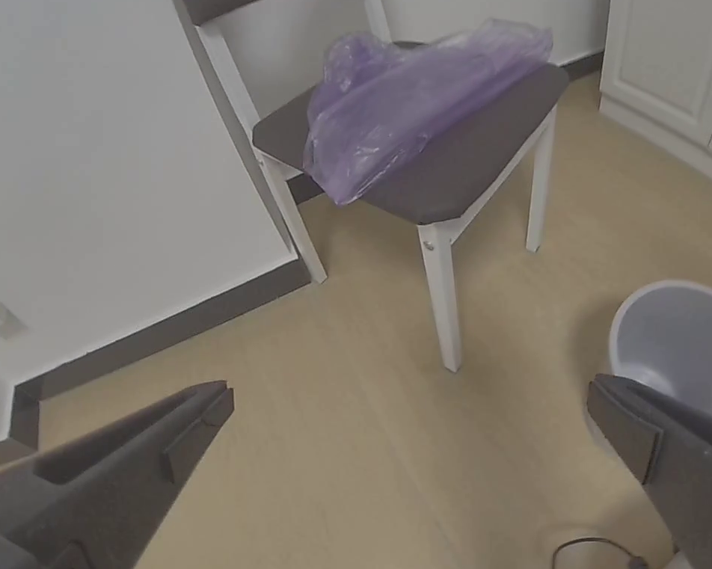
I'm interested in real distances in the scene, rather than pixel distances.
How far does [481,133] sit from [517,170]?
642 millimetres

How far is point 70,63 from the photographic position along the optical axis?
425mm

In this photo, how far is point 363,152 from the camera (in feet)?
1.257

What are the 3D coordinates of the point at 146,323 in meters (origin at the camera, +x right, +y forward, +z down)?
(-0.464, 0.826, 0.100)

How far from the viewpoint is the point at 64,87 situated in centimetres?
44.5

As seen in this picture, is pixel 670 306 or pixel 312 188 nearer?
pixel 670 306

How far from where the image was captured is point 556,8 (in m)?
0.915

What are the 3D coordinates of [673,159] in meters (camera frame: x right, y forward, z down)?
(0.910, 0.848, -0.317)

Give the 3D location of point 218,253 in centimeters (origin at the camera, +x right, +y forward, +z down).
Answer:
(-27.7, 76.5, -5.4)

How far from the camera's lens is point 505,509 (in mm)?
560

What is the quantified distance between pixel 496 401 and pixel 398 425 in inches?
6.96

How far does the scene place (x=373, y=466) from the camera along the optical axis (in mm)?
656

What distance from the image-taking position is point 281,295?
91.1 cm

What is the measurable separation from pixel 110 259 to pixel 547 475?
2.789 feet

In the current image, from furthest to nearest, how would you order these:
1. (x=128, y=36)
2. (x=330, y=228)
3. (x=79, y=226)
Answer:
1. (x=330, y=228)
2. (x=79, y=226)
3. (x=128, y=36)

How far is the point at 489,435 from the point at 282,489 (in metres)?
0.368

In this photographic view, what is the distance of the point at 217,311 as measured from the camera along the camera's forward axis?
0.868 metres

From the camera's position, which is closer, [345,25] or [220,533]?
[220,533]

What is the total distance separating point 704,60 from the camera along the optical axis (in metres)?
0.597

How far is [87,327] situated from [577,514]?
980 millimetres

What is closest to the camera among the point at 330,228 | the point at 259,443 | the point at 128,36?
the point at 128,36

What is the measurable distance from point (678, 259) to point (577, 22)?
35.09 inches

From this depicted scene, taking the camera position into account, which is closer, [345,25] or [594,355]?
[594,355]
